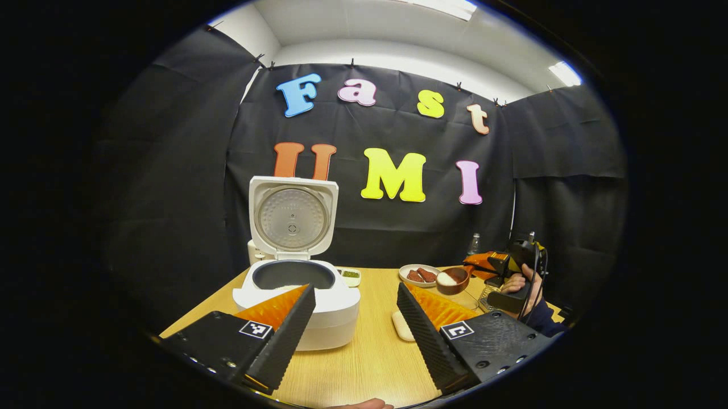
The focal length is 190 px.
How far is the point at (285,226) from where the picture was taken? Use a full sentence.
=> From the lens, the point at (285,226) is about 44.2 cm away.
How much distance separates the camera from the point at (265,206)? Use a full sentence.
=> From the viewpoint of this photo, the point at (265,206) is 40.8 cm away.
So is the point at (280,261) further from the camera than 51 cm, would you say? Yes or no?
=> No
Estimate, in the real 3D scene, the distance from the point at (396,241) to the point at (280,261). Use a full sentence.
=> The point at (280,261) lies at a distance from the point at (396,241) of about 65.0 cm.
